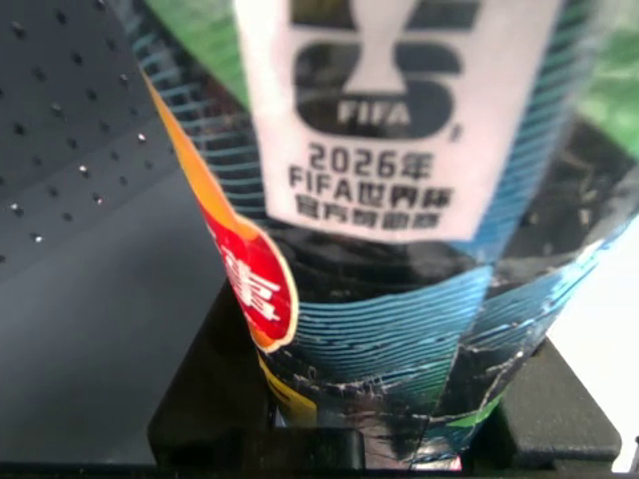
What's the depth to the spot at pixel (72, 28)? Reply in plain English.
In camera coordinates, the spot at pixel (72, 28) has a depth of 253 mm.

What's the depth to the spot at pixel (33, 194)? Reply in plain English.
In camera coordinates, the spot at pixel (33, 194) has a depth of 283 mm.

What's the depth to the spot at pixel (100, 217)? Reply in plain English.
In camera coordinates, the spot at pixel (100, 217) has a depth of 334 mm.

What's the depth to the spot at pixel (72, 132)? Reply in plain English.
In camera coordinates, the spot at pixel (72, 132) has a depth of 284 mm.

What's the depth to the spot at pixel (21, 57)? Reply in plain English.
In camera coordinates, the spot at pixel (21, 57) has a depth of 240 mm.

What's the depth to the spot at pixel (143, 173)? Reply in plain English.
In camera coordinates, the spot at pixel (143, 173) has a depth of 348 mm.

Find the distance between the spot at pixel (160, 229) and the camera. Reply in plain English.
The spot at pixel (160, 229) sits 349 mm from the camera.

Tell me the distance between the spot at pixel (33, 194) and the spot at pixel (100, 217). Reply in plain English.
The segment joining the spot at pixel (33, 194) and the spot at pixel (100, 217) has a length of 56 mm.

